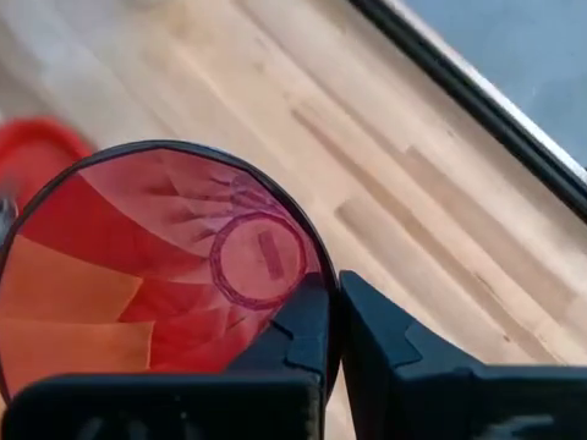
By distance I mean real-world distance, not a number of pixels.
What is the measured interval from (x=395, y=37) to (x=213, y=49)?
0.673 feet

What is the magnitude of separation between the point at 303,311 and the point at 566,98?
1589 mm

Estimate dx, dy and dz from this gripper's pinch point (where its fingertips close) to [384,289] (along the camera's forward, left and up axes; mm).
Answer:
(294, -81, -51)

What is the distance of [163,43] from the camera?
0.456 meters

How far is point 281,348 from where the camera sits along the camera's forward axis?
0.065 m

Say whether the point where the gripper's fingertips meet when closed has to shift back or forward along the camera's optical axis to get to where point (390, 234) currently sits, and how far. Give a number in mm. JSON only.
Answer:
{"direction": "forward", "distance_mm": 303}

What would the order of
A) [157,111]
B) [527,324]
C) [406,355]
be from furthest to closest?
1. [157,111]
2. [527,324]
3. [406,355]

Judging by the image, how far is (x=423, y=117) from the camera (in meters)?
0.431

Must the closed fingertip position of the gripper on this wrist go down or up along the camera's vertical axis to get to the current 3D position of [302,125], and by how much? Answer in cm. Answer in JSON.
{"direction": "up", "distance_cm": 12.2}

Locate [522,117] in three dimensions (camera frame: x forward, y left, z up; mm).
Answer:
(416, -240, 107)

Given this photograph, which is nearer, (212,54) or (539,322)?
(539,322)

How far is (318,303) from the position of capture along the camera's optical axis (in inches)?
3.30

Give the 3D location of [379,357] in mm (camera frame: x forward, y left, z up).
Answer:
(67, -14, -23)

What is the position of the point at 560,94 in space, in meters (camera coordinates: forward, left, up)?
(1.318, -0.889, 0.417)

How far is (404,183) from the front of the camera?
420 millimetres

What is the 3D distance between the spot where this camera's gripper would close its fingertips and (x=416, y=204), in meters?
0.330

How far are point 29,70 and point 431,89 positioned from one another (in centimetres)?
45.5

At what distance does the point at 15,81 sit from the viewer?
0.454m

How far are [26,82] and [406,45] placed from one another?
43.2cm

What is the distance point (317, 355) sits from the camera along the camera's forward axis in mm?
63

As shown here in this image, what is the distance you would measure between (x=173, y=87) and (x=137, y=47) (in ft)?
0.221

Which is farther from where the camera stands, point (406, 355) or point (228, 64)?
point (228, 64)

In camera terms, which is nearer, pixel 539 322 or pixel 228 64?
pixel 539 322

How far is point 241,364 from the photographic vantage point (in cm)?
6.0

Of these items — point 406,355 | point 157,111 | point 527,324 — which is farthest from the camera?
point 157,111

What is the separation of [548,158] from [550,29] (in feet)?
4.212

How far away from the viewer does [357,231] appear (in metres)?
0.413
